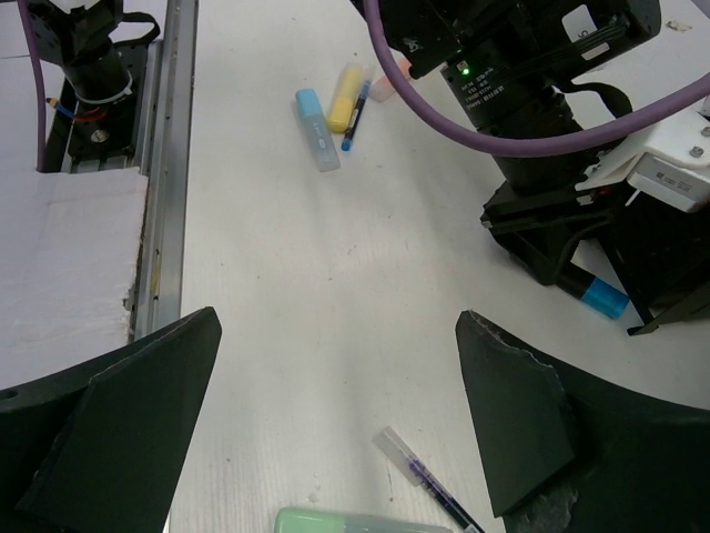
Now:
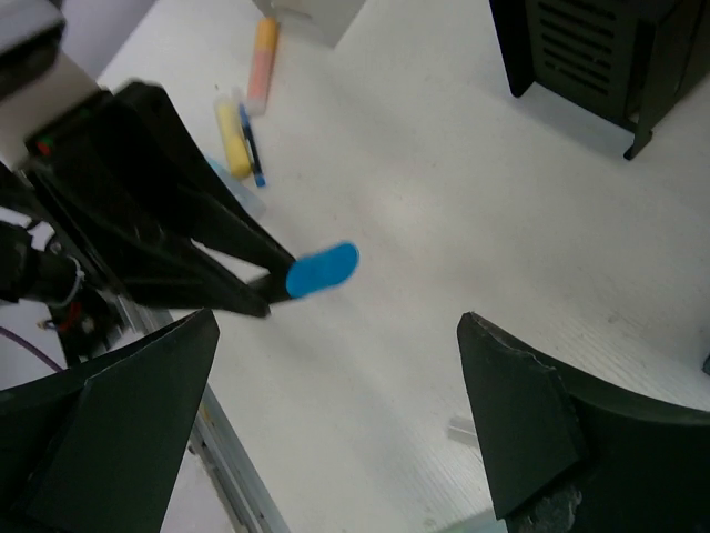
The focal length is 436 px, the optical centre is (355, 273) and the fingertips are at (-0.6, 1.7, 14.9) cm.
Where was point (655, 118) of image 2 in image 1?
[668, 319]
